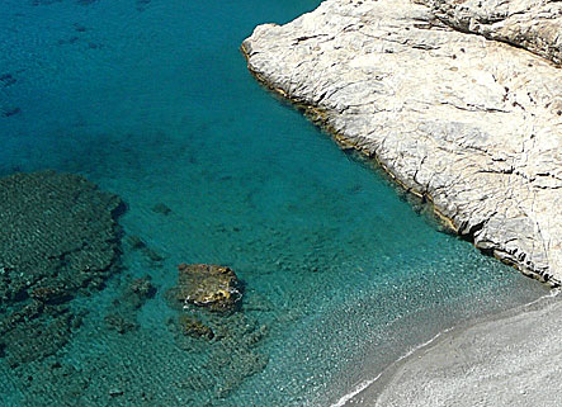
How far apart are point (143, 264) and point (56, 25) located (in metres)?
27.1

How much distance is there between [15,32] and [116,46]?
755 centimetres

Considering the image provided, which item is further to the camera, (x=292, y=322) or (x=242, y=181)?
(x=242, y=181)

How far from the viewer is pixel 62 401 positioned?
27098 mm

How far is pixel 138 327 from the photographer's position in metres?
30.4

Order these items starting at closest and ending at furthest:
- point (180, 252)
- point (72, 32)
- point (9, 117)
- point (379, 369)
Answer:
point (379, 369) → point (180, 252) → point (9, 117) → point (72, 32)

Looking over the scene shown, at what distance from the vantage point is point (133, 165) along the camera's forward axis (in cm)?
4026

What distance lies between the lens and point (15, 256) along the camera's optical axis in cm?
3341

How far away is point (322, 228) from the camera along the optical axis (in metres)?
36.0

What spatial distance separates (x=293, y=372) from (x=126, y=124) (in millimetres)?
20759

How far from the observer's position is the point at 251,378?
28.3 meters

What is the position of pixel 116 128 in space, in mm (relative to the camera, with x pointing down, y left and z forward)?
(-4221, 9325, 43363)

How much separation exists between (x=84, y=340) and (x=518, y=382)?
16.3 m

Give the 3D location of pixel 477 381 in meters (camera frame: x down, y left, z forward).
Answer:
(6.39, -7.04, 27.90)

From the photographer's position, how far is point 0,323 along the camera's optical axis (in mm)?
30162

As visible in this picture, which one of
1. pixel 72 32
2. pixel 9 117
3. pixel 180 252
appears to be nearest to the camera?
pixel 180 252

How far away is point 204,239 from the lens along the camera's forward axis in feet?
116

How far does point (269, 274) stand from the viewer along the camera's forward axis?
3320cm

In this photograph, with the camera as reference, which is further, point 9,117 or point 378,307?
point 9,117

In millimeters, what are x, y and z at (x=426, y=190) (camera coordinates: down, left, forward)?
(-578, -6939, 37504)

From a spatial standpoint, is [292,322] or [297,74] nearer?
[292,322]

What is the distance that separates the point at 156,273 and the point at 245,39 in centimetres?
2282

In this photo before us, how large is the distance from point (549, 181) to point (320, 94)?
14054 millimetres
